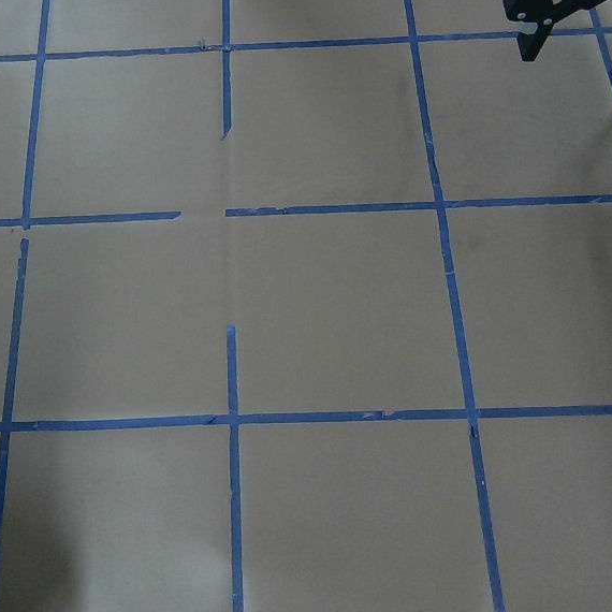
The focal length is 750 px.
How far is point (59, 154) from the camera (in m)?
0.933
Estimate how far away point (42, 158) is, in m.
0.932
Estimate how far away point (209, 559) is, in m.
0.726
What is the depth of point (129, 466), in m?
0.771
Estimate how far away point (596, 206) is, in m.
0.861
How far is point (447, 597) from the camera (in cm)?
70.3
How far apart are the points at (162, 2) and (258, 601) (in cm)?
73.6
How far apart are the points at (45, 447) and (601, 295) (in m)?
0.620
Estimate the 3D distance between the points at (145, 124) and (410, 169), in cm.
33.0
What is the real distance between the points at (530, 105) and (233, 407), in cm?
51.6
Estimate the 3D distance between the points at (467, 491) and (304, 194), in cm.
36.2
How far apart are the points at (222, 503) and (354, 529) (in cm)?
13.2
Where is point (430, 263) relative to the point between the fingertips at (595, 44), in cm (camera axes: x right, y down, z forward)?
-0.9, 16.3, 34.6
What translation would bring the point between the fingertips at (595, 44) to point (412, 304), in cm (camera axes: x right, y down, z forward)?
-3.3, 20.7, 32.9
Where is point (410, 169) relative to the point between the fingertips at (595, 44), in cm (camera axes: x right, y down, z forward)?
-1.8, 5.3, 39.7
